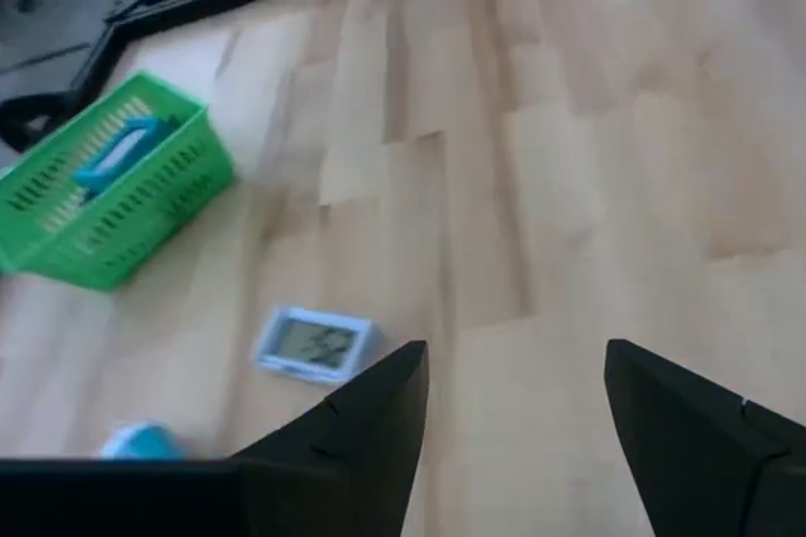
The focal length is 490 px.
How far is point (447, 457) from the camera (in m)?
0.213
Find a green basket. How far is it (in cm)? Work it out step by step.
Position in the image: (75, 240)
Edge pixels: (14, 272), (199, 103)
Apparent size = √((199 - 14)² + (272 - 103)²) = 251 px
Physical size ≈ 15.0 cm
Depth = focal length × physical size / apparent size = 490 × 15.0 / 251 = 29.3 cm
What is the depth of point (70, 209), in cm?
36.3
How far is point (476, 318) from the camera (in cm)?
24.6
